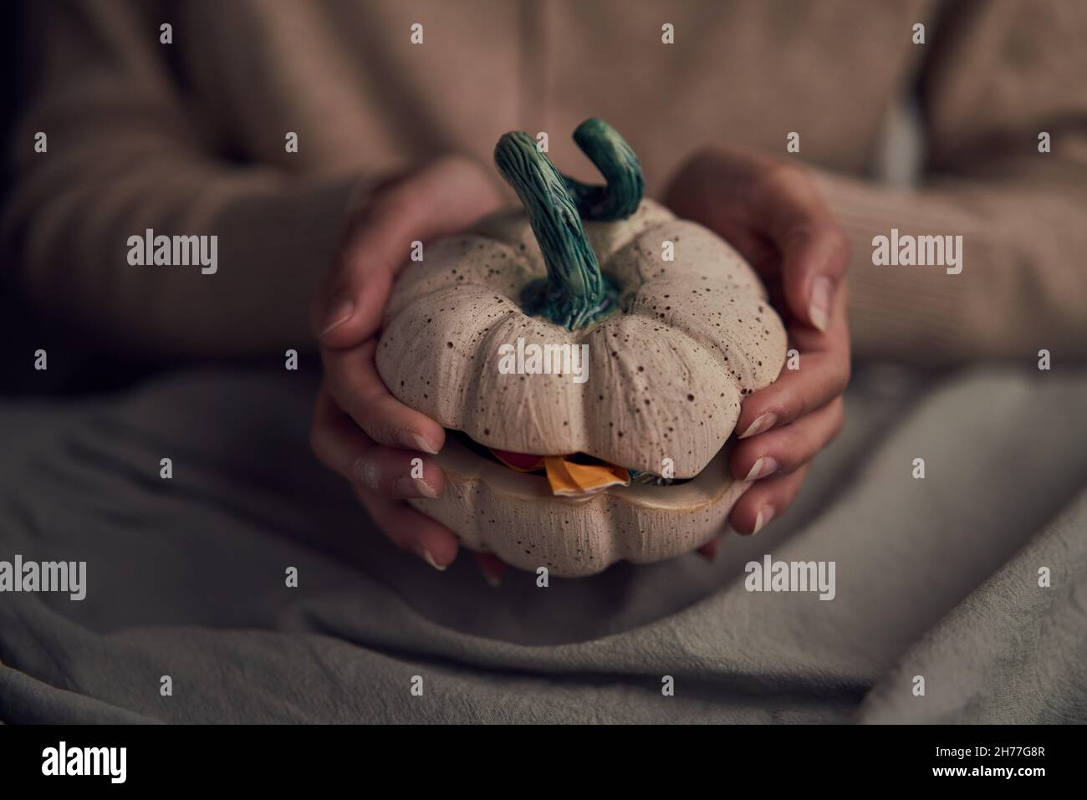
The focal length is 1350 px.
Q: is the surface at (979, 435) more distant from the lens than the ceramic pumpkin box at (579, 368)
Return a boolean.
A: true
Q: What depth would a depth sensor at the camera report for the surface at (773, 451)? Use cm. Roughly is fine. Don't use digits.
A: forty-two centimetres
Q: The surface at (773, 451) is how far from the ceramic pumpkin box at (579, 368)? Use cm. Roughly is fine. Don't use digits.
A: seven centimetres
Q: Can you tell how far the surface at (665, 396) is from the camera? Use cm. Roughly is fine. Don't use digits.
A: thirty-nine centimetres
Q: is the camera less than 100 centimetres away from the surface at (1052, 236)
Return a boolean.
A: true
